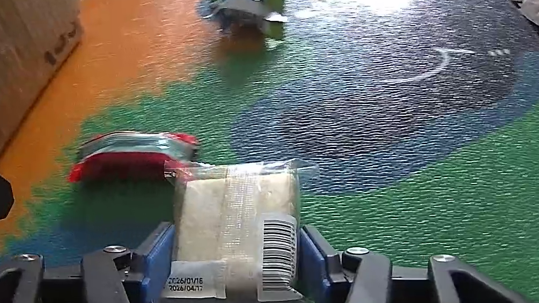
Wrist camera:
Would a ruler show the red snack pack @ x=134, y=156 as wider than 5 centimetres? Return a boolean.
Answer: False
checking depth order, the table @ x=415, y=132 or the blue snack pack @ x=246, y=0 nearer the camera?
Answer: The table
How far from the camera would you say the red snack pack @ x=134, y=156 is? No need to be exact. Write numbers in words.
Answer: Twenty centimetres
